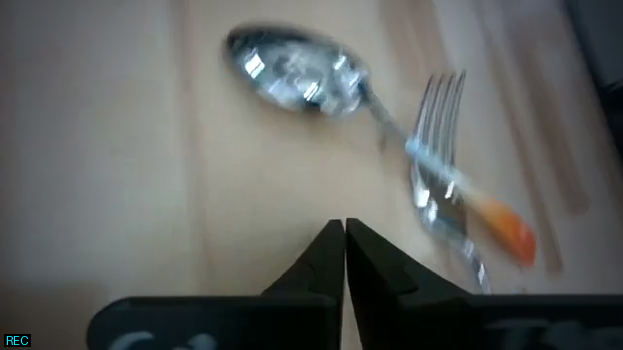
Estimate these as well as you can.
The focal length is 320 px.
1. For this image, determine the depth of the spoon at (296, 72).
Estimated at 11.5 centimeters.
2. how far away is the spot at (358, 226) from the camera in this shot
Maybe 9.8 centimeters.
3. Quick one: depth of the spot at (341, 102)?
Its depth is about 12.0 centimeters.
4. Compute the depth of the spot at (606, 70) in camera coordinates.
About 22.8 centimeters.
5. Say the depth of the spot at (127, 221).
About 8.7 centimeters from the camera.
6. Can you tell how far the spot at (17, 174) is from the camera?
8.1 centimeters from the camera.
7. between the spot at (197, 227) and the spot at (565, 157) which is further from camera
It would be the spot at (565, 157).
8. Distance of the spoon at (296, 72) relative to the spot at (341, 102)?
My estimate is 2.0 centimeters.
